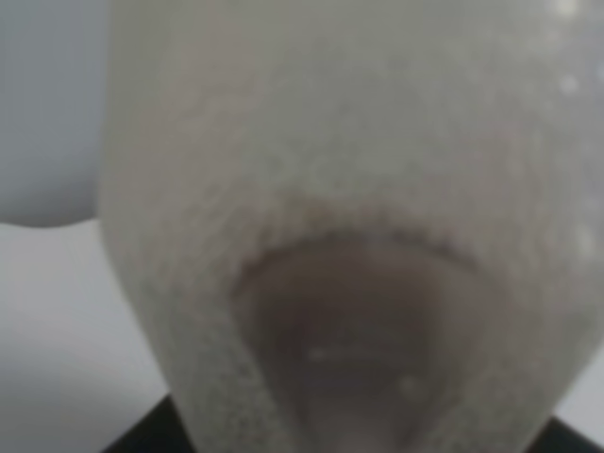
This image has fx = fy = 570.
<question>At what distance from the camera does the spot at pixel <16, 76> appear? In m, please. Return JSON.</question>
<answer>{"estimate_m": 0.347}</answer>
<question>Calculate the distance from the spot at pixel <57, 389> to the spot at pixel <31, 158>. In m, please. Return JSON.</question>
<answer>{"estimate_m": 0.140}</answer>
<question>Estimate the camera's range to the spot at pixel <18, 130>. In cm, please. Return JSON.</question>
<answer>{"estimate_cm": 32.5}</answer>
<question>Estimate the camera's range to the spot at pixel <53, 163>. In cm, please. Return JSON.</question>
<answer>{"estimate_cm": 31.3}</answer>
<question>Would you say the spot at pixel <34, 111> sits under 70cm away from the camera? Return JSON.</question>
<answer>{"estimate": true}</answer>
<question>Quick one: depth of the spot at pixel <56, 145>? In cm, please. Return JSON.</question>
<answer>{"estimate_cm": 32.1}</answer>
